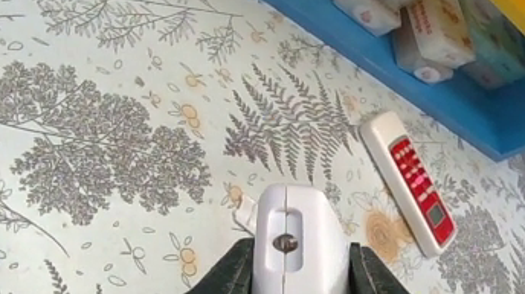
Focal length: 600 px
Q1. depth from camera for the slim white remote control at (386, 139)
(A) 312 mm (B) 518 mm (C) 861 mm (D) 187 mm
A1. B

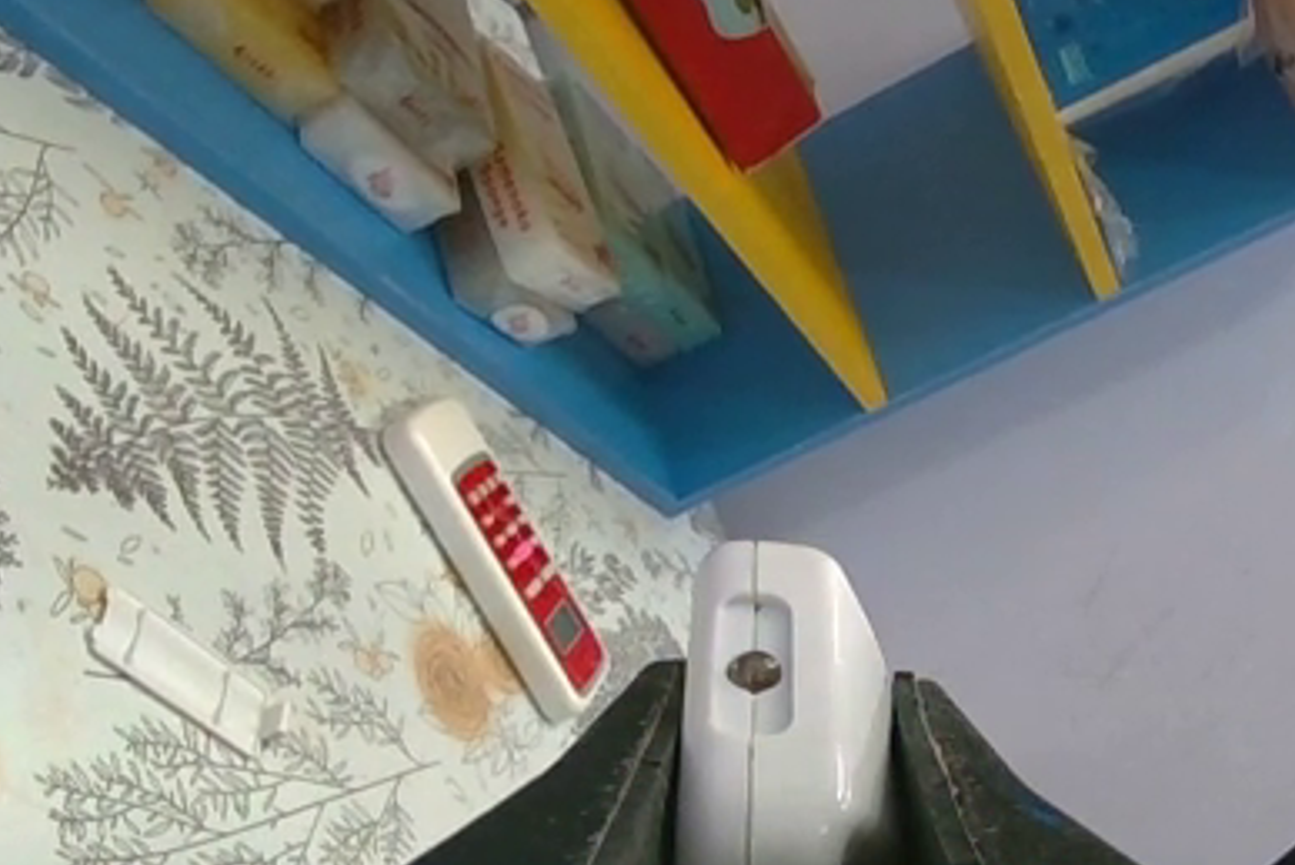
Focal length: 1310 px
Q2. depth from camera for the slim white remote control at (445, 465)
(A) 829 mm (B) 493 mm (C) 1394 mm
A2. B

